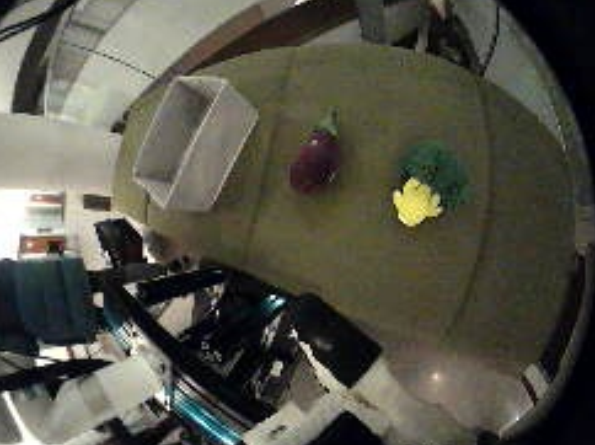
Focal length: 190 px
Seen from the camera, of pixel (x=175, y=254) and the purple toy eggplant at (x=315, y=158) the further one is pixel (x=175, y=254).
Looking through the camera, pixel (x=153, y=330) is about ten inches away.
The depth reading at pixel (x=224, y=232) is twenty inches.
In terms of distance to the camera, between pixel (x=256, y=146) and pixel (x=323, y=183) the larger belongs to pixel (x=256, y=146).
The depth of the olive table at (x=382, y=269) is fifteen inches.
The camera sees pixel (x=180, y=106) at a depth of eighteen inches.
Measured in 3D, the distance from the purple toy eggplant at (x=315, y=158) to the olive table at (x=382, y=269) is eleven inches.
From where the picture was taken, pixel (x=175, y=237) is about twenty-three inches away.
